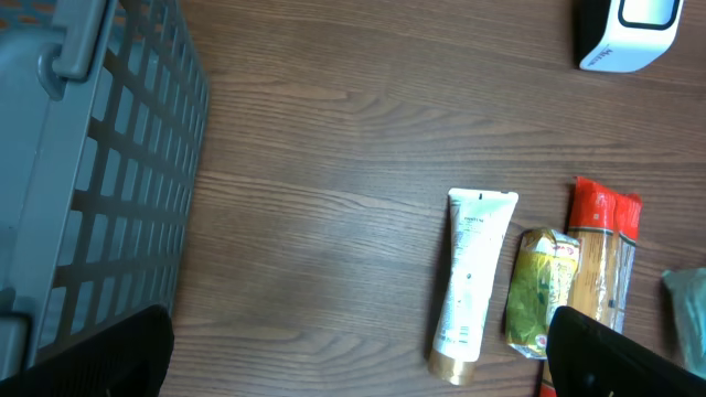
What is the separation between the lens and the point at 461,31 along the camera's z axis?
0.459 meters

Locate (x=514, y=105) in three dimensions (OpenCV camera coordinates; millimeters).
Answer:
(203, -120, 454)

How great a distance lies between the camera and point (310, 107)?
1.396 feet

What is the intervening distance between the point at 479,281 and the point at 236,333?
0.267 m

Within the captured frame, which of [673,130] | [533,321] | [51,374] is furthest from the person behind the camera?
[673,130]

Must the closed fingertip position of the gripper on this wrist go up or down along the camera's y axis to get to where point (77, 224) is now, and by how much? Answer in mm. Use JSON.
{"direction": "up", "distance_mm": 22}

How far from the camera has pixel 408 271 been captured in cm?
41.4

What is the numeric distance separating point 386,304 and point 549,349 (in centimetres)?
32.8

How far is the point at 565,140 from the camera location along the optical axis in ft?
1.495

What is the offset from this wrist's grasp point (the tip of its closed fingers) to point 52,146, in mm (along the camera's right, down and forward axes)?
(-135, -58, 64)

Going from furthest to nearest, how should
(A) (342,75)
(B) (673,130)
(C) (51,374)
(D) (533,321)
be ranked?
1. (B) (673,130)
2. (A) (342,75)
3. (D) (533,321)
4. (C) (51,374)

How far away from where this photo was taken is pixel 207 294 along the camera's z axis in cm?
38.8

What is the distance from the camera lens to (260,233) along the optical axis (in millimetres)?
402

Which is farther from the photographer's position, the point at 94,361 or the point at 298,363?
the point at 298,363

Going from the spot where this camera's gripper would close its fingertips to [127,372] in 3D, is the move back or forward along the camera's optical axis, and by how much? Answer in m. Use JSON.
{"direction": "back", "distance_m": 0.017}

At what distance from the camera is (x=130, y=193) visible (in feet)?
0.720

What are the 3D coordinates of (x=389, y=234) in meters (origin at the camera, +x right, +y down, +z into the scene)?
(0.040, 0.040, 0.417)

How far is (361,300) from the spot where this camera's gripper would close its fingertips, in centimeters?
31.9

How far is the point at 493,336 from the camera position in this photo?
415 millimetres

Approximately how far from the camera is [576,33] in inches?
18.74

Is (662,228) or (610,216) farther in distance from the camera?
(662,228)

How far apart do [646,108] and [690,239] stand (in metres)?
0.179

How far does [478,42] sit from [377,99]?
0.156 meters

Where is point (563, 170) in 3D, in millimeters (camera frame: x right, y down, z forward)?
(263, -37, 450)

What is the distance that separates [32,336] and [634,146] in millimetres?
608

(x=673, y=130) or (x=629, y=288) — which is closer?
(x=629, y=288)

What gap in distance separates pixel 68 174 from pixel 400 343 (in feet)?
1.147
